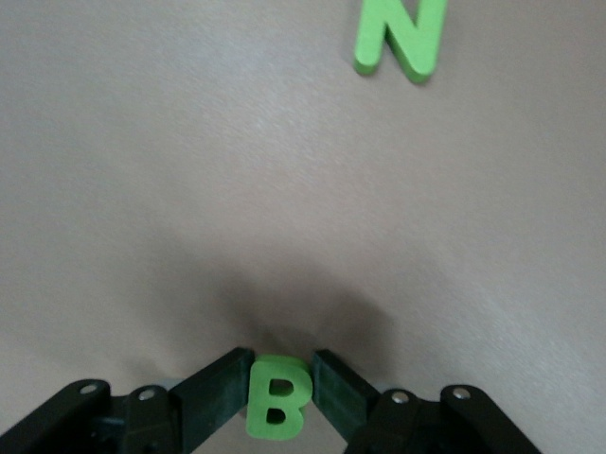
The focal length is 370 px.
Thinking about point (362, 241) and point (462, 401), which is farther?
point (362, 241)

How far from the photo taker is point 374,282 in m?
0.14

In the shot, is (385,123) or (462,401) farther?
(385,123)

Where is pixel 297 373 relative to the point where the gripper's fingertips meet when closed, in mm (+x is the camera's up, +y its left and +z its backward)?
(9, -7, 27)

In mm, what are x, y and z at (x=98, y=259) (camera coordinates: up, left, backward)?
(-11, 83, -146)

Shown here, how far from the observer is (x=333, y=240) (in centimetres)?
14.4

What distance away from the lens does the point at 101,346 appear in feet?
0.48

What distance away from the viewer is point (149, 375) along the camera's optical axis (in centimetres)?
14.8

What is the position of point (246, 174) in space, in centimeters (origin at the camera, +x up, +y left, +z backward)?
(2.2, 2.3, -14.3)

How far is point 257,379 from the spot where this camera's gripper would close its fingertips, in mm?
30

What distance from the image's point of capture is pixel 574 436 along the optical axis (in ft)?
0.49

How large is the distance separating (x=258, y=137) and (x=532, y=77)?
4.25 inches

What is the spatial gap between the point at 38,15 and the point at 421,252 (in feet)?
0.57

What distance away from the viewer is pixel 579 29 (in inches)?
5.46

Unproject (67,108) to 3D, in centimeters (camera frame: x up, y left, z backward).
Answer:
(4.8, 9.3, -14.2)

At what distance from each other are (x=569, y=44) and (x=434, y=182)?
0.07 meters

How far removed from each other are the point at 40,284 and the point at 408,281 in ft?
0.48

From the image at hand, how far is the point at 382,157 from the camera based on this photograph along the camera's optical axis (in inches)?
5.60

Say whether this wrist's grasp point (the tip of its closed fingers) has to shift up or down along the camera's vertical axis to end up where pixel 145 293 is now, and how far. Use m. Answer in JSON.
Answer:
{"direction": "up", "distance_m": 0.037}

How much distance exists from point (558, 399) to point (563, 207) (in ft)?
0.26

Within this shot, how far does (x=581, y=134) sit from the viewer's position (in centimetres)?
14.1

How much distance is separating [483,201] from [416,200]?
26 mm

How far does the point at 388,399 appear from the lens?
0.11 m

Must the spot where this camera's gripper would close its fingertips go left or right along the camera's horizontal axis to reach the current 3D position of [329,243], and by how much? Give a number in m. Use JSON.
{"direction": "right", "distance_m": 0.019}
